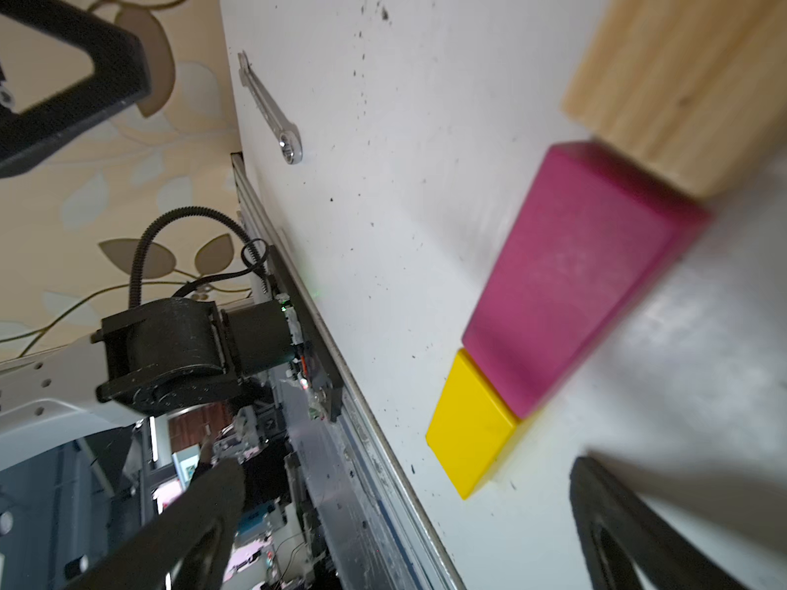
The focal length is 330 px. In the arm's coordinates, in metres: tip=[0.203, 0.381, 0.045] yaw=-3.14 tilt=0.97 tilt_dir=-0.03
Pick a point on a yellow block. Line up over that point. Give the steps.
Yellow block: at (472, 426)
Spot straight below the gripper: (473, 435)
Offset right in the image ≈ 0.000 m
Offset up in the image ≈ 0.003 m
Image right, in the arm's axes = (cos(yaw), sin(yaw)) = (cos(-3.14), sin(-3.14)) = (-1.000, -0.002)
Image up, in the arm's axes = (-sin(yaw), cos(yaw)) = (0.002, -1.000)
Move = offset right · image right + offset up · image up = 0.000 · (-1.000, -0.002) + 0.003 · (0.002, -1.000) = (0.000, -0.003) m
New position = tip + move = (0.203, 0.381) + (0.000, -0.003) = (0.203, 0.378) m
Length of the move = √(0.000² + (-0.003)²) = 0.003 m
Already lined up (within 0.02 m)? 0.003 < 0.02, so yes
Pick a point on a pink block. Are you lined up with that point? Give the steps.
Pink block: at (604, 227)
Spot straight below the gripper: (473, 435)
Offset right in the image ≈ 0.024 m
Offset up in the image ≈ 0.070 m
Image right, in the arm's axes = (cos(yaw), sin(yaw)) = (cos(-3.14), sin(-3.14)) = (-1.000, -0.002)
Image up, in the arm's axes = (-sin(yaw), cos(yaw)) = (0.002, -1.000)
Move = offset right · image right + offset up · image up = 0.024 · (-1.000, -0.002) + 0.070 · (0.002, -1.000) = (-0.024, -0.070) m
New position = tip + move = (0.203, 0.381) + (-0.024, -0.070) = (0.179, 0.311) m
Length of the move = √((-0.024)² + (-0.070)²) = 0.074 m
Lined up (within 0.02 m)? 0.074 ≥ 0.02, so no
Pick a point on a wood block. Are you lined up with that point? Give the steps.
Wood block: at (699, 79)
Spot straight below the gripper: (473, 435)
Offset right in the image ≈ 0.031 m
Offset up in the image ≈ 0.092 m
Image right, in the arm's axes = (cos(yaw), sin(yaw)) = (cos(-3.14), sin(-3.14)) = (-1.000, -0.002)
Image up, in the arm's axes = (-sin(yaw), cos(yaw)) = (0.002, -1.000)
Move = offset right · image right + offset up · image up = 0.031 · (-1.000, -0.002) + 0.092 · (0.002, -1.000) = (-0.031, -0.092) m
New position = tip + move = (0.203, 0.381) + (-0.031, -0.092) = (0.172, 0.289) m
Length of the move = √((-0.031)² + (-0.092)²) = 0.097 m
Lined up (within 0.02 m)? 0.097 ≥ 0.02, so no
